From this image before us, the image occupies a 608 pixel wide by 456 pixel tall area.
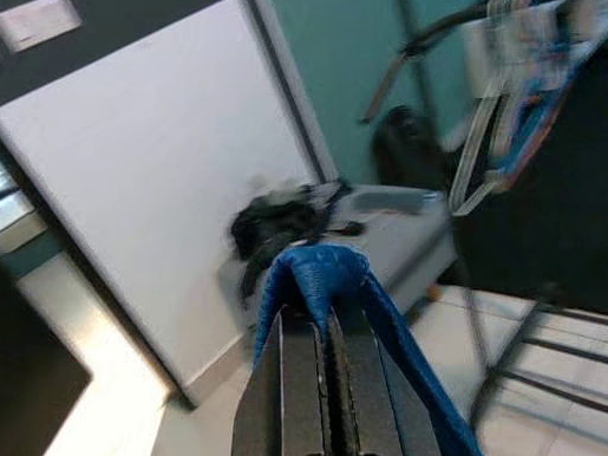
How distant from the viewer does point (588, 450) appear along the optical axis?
911 millimetres

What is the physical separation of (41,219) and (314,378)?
1.179 meters

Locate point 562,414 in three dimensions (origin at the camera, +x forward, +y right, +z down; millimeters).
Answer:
(980, 521, 376)

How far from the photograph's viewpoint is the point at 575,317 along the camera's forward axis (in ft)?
3.492

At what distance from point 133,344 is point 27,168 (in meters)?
0.517

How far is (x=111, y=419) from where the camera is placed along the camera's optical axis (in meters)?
1.388

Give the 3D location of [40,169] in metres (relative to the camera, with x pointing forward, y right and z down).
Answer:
(1.028, -0.586, -0.131)

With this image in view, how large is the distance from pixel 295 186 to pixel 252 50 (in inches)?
16.09

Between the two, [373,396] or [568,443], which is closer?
[373,396]

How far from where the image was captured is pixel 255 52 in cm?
134.2

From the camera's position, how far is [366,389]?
0.250ft

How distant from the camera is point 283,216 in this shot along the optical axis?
1.221 m

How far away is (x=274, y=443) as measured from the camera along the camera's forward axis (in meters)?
0.068

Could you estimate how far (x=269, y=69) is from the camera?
138.0cm

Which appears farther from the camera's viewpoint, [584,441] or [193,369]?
[193,369]

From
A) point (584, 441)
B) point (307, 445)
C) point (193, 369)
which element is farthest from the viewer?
point (193, 369)

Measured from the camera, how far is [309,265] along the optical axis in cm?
10.3

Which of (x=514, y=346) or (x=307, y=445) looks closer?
(x=307, y=445)

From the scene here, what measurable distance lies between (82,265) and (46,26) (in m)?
0.539

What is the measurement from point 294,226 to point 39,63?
0.685m

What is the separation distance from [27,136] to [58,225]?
207mm

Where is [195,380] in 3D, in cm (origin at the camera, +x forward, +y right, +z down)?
(131.3, -30.7, 43.1)

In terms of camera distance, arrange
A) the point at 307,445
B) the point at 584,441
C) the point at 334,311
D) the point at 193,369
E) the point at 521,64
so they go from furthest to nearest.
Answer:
1. the point at 193,369
2. the point at 584,441
3. the point at 521,64
4. the point at 334,311
5. the point at 307,445
